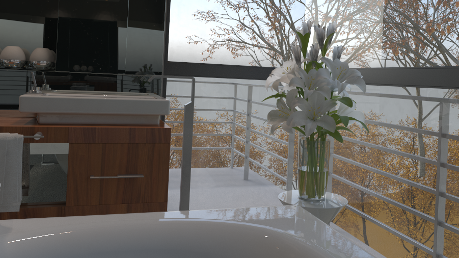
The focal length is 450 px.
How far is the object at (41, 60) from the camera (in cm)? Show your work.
Endpoints: (29, 58), (55, 58)
True size ≈ 16.0 cm
Apparent size = 55 - 29 = 26 px
Distance from the camera = focal length × true size / apparent size = 450 × 16.0 / 26 = 276.9 cm
